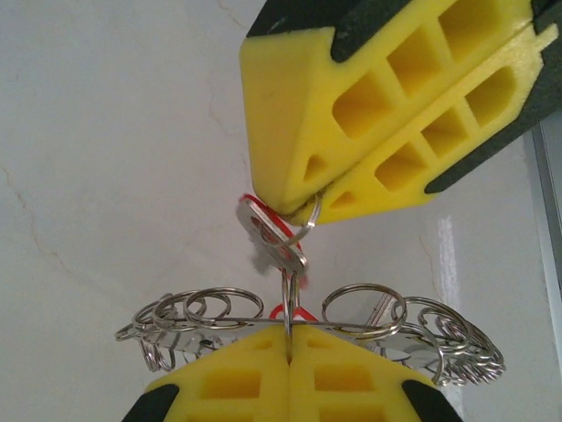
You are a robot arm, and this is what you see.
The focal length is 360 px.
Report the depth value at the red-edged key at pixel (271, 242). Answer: Approximately 91 mm.
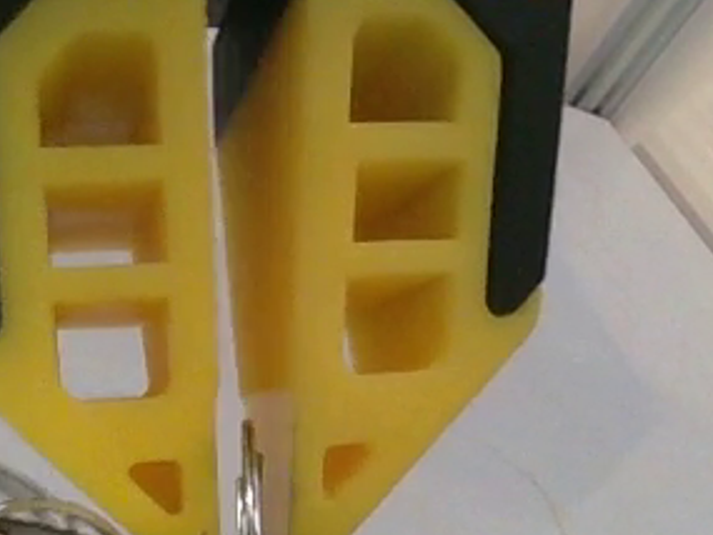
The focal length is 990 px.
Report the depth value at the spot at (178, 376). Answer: Approximately 91 mm.
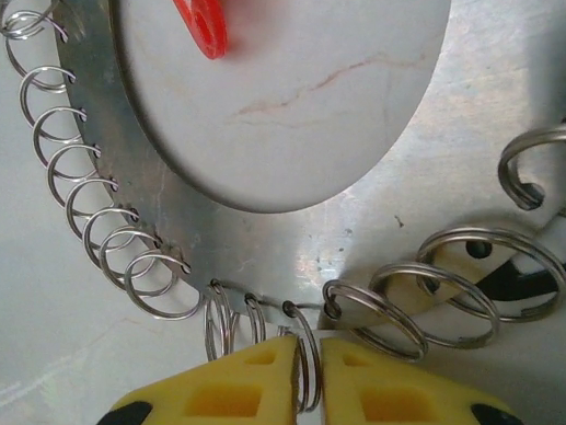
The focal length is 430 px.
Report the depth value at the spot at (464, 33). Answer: Approximately 67 mm.
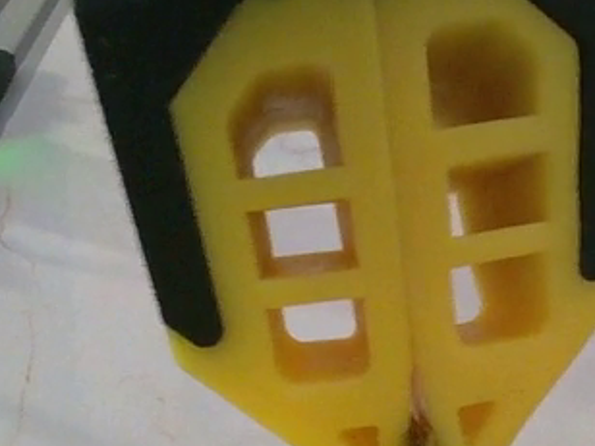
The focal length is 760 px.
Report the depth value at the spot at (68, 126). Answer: Approximately 437 mm.
